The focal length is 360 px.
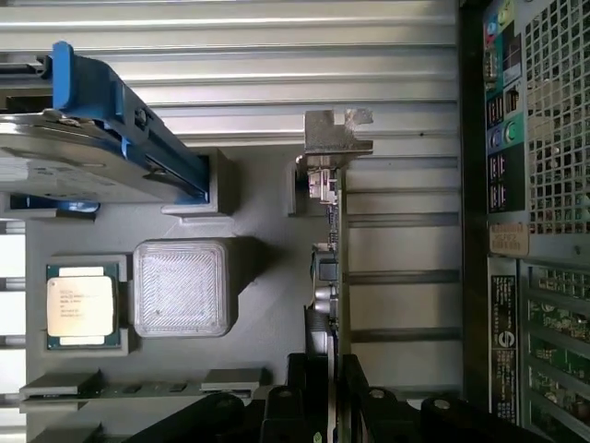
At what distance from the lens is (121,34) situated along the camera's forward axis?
0.829 feet

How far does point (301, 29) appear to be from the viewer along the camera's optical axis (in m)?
0.25

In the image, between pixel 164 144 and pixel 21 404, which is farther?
pixel 21 404

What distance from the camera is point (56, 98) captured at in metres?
0.08

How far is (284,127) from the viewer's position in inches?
9.78

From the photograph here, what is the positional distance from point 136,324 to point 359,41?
0.23 m

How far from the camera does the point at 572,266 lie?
6.45 inches

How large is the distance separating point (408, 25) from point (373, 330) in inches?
8.31

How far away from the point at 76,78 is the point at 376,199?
19.5cm

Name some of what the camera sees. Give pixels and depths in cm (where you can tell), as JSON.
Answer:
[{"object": "ribbed block", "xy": [182, 289], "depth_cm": 10.3}, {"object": "blue-railed hard drive", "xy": [78, 152], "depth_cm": 11.5}, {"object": "processor chip", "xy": [81, 305], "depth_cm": 22.6}, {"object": "graphics card", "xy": [338, 268], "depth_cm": 13.0}, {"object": "silver bracket", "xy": [338, 134]}, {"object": "grey tray", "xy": [265, 309], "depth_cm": 24.0}]

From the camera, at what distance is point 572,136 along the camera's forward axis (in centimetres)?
16.1

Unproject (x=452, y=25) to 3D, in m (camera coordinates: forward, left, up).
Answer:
(0.249, -0.109, 0.139)

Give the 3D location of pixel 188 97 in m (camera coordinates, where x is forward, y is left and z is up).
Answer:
(0.250, 0.073, 0.089)

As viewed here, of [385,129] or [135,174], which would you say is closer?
[135,174]

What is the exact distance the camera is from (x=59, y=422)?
23.5 centimetres

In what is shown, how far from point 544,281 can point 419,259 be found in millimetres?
71

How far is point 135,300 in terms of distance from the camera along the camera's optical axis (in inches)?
4.06
